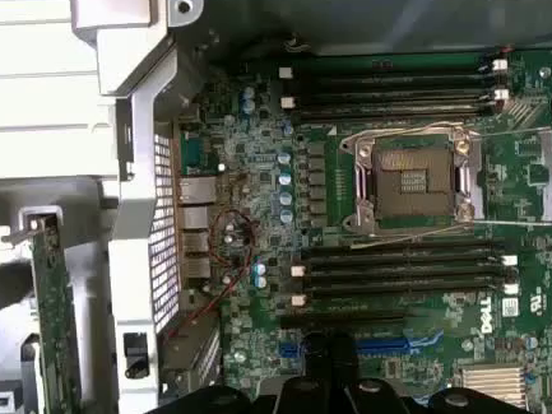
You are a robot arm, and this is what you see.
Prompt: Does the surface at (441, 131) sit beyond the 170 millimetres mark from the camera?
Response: Yep.

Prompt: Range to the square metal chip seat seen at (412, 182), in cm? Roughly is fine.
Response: 36 centimetres.

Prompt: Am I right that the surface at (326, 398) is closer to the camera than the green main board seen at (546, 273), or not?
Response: Yep.

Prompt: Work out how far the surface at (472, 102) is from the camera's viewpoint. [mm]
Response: 350 millimetres.

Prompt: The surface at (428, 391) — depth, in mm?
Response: 364 millimetres.

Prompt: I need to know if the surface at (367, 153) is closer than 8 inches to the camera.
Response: Nope.

